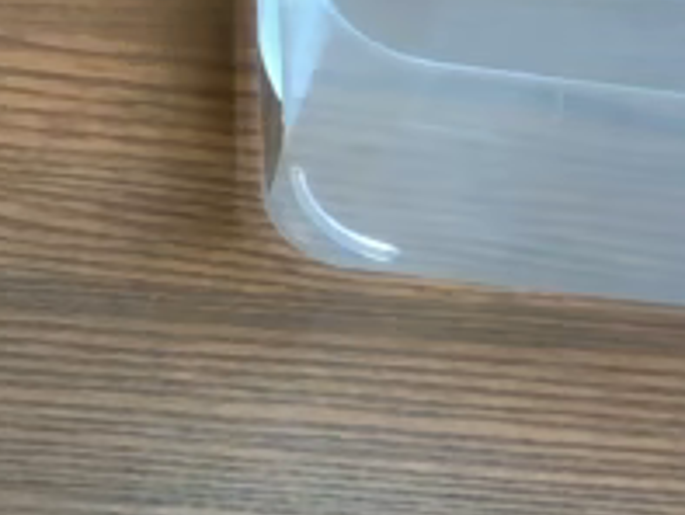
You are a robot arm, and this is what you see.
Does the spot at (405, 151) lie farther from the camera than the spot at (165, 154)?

no

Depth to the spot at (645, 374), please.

10.1 inches

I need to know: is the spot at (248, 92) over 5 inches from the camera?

yes

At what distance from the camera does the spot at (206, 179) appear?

10.1 inches

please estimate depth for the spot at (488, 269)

10.0 inches

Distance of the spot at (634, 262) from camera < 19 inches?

yes

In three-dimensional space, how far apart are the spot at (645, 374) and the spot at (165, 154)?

4.5 inches

